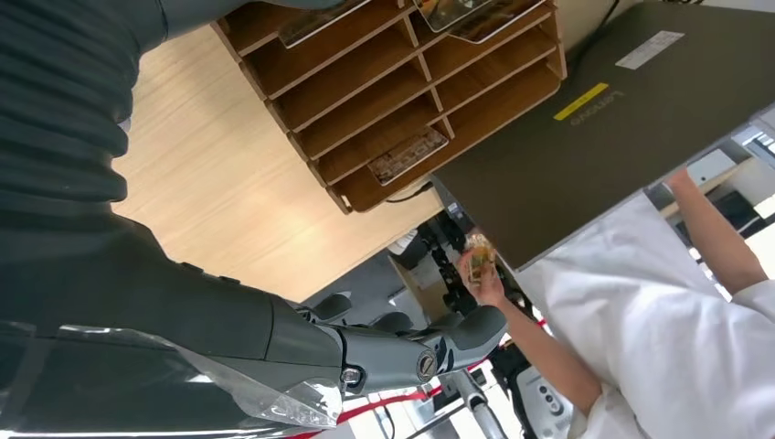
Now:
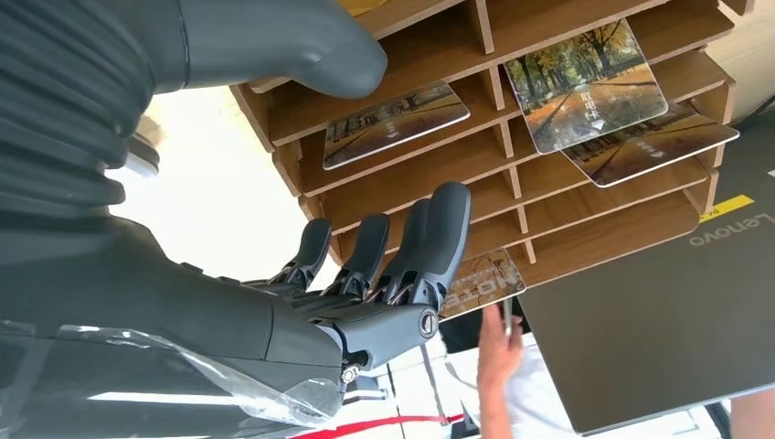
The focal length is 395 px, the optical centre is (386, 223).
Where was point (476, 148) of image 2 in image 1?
[390, 44]
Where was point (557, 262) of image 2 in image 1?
[470, 133]
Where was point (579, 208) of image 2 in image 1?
[475, 83]
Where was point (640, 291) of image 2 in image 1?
[542, 165]
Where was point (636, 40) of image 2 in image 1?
out of view
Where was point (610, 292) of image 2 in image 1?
[521, 173]
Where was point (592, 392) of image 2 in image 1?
[520, 240]
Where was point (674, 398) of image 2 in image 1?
[575, 224]
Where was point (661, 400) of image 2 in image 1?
[567, 228]
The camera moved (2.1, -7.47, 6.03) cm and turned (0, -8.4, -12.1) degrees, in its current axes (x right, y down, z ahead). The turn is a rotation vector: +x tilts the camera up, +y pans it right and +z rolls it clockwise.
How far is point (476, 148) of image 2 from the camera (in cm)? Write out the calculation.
Match in image 1: (390, 44)
Lens distortion: small
Without the rotation = (390, 44) rotated by (0, 8.4, 12.1) degrees = (486, 52)
Shift in y = 52 - 148 = -96 px
Pixels from centre = 52 - 223 = -171 px
Depth = (focal length * move down - pixels from centre * move ahead) / shift = (395 * (-7.47) - (-171) * 6.03) / (-96) = (-2950.65 - (-1031.13)) / (-96) = -1919.52 / (-96) = 20.0 cm
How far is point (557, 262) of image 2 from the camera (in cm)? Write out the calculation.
Match in image 1: (470, 133)
Lens distortion: small
Without the rotation = (470, 133) rotated by (0, 8.4, 12.1) degrees = (551, 156)
Shift in y = 156 - 262 = -106 px
Pixels from centre = 156 - 223 = -67 px
Depth = (focal length * move down - pixels from centre * move ahead) / shift = (395 * (-7.47) - (-67) * 6.03) / (-106) = (-2950.65 - (-404.01)) / (-106) = -2546.64 / (-106) = 24.0 cm
